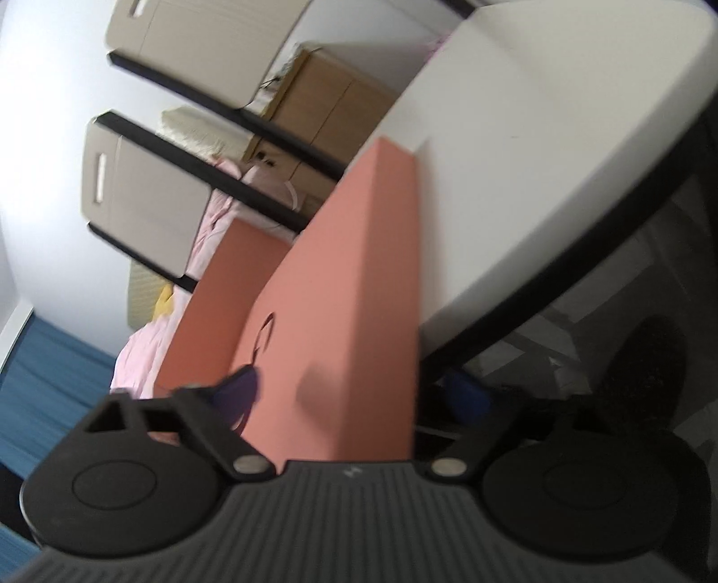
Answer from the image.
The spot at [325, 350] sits 13.9 cm from the camera.
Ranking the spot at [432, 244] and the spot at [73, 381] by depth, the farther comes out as the spot at [73, 381].
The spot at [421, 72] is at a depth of 36.1 cm.
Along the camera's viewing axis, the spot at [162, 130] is 122.5 cm out.
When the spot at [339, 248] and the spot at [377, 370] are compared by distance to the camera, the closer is the spot at [377, 370].
